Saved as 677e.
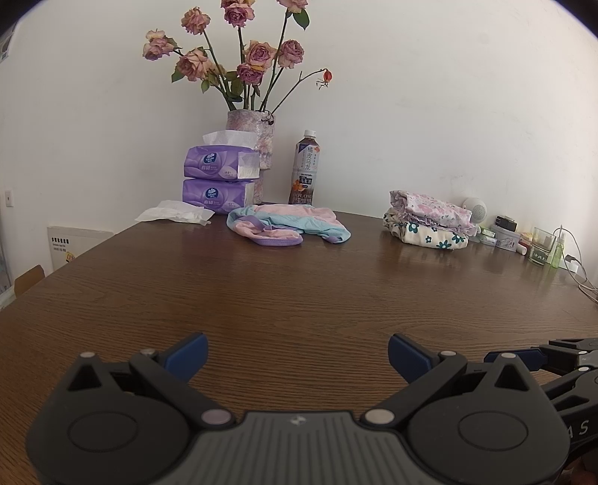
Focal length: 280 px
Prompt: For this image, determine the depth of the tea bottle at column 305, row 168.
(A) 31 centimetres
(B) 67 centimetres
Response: (B) 67 centimetres

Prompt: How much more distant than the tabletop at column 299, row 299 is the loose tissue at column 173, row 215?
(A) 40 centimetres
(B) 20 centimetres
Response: (B) 20 centimetres

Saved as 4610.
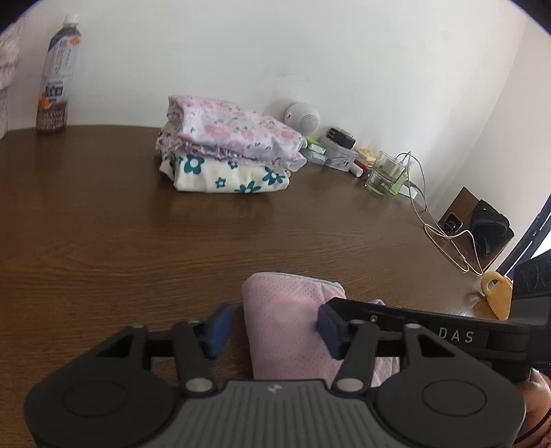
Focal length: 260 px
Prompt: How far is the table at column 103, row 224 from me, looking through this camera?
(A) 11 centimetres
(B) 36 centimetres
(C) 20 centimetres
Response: (C) 20 centimetres

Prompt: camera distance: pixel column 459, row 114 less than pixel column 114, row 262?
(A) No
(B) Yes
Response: (A) No

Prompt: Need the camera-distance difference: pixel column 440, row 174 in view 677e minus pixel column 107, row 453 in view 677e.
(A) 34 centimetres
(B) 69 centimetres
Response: (B) 69 centimetres

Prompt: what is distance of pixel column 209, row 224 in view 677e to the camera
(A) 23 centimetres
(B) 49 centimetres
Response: (B) 49 centimetres

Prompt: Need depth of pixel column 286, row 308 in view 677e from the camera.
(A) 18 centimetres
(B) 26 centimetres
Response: (B) 26 centimetres

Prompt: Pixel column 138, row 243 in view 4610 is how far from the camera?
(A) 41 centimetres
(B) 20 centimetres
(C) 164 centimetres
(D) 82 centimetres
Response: (B) 20 centimetres

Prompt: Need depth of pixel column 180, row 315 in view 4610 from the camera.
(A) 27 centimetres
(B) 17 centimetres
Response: (B) 17 centimetres

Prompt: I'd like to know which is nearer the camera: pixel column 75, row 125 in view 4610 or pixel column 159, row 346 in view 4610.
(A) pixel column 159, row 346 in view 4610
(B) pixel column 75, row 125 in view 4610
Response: (A) pixel column 159, row 346 in view 4610

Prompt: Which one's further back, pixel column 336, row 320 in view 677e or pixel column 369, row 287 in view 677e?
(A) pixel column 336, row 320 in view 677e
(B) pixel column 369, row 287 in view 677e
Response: (B) pixel column 369, row 287 in view 677e

